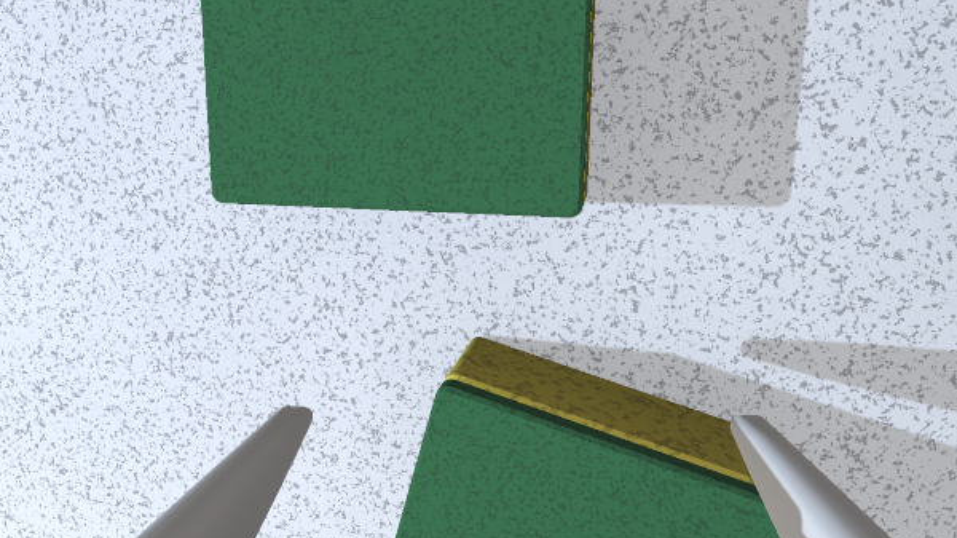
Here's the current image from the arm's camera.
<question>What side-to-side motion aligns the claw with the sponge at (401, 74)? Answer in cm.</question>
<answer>That's 2.7 centimetres to the left.</answer>
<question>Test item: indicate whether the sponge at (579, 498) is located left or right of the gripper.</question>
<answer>For the sponge at (579, 498), it's right.</answer>
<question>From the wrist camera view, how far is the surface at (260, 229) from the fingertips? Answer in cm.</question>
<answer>About 11.1 centimetres from the surface at (260, 229).</answer>
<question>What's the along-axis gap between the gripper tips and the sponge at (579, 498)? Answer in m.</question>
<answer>Approximately 0.015 metres.</answer>
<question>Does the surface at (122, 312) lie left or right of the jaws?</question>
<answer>My answer: left.</answer>
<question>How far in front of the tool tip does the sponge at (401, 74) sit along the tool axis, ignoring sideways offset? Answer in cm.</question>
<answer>The sponge at (401, 74) is 3.5 centimetres ahead.</answer>
